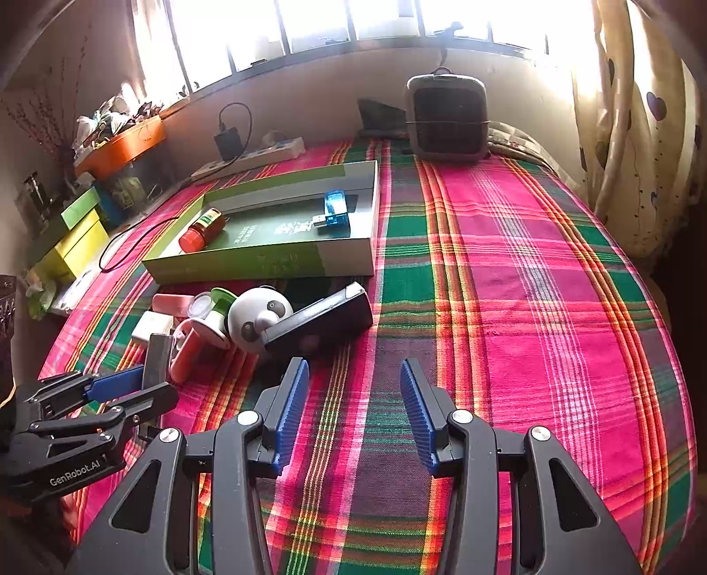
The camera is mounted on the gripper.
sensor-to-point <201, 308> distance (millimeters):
185
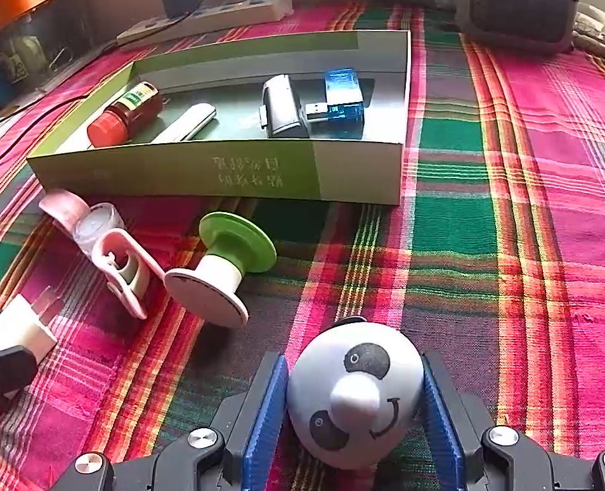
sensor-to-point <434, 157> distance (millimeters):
196
